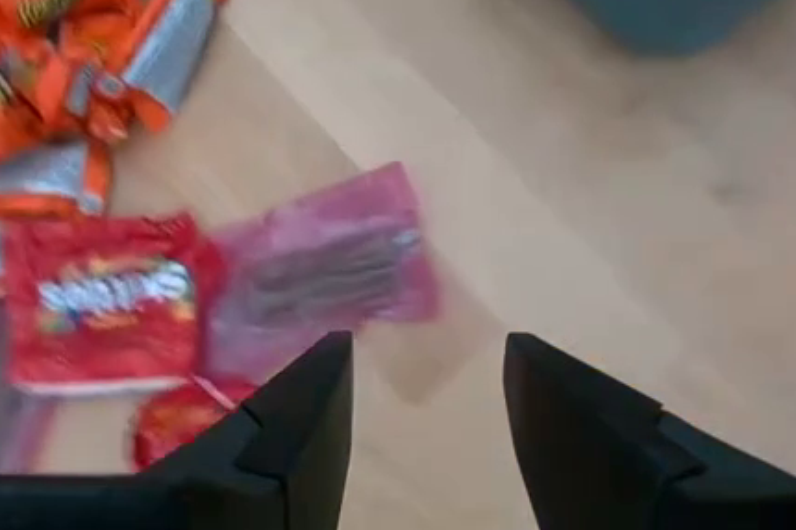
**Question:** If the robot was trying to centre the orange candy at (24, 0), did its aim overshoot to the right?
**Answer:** yes

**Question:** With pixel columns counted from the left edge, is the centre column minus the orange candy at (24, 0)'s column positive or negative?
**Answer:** positive

